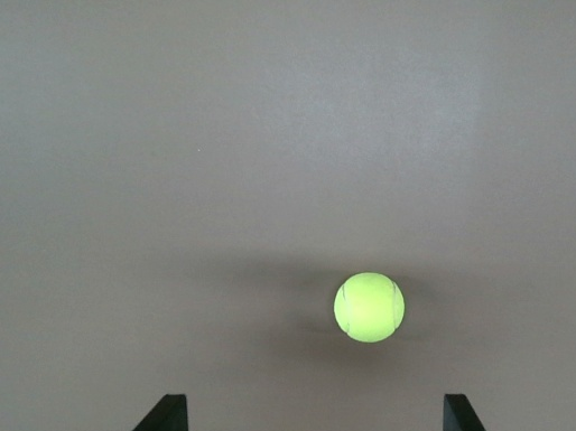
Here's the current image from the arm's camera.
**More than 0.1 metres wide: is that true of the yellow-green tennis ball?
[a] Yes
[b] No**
[b] No

